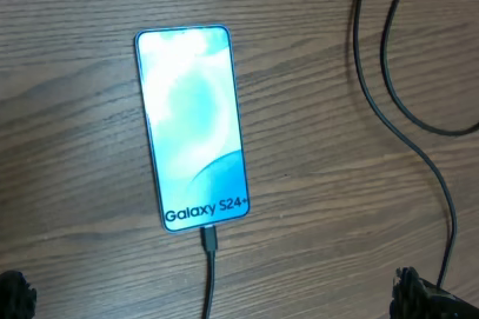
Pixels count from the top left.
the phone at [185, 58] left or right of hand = Left.
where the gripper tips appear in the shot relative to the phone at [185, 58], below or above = Below.
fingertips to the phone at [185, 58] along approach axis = 23.0 cm.
